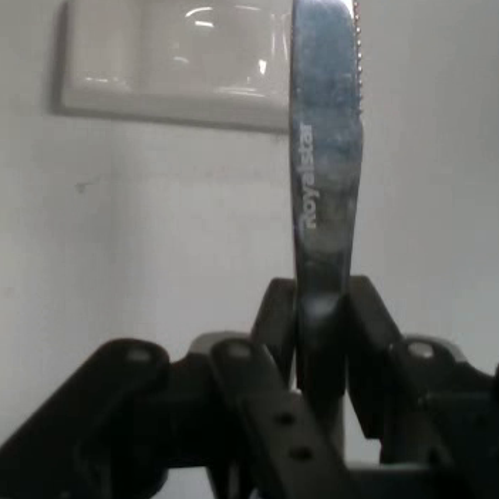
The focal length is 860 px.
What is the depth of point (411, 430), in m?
0.126
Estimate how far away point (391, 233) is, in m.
0.321
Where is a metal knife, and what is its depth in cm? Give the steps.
Position in the image: (324, 86)
Opposite edges: (290, 142), (361, 142)
Size in pixels = 361 - 290 = 71 px
Real size ≈ 1.4 cm
Depth = focal length * real size / size in pixels = 860 * 1.4 / 71 = 17.0 cm
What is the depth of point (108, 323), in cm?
29.7
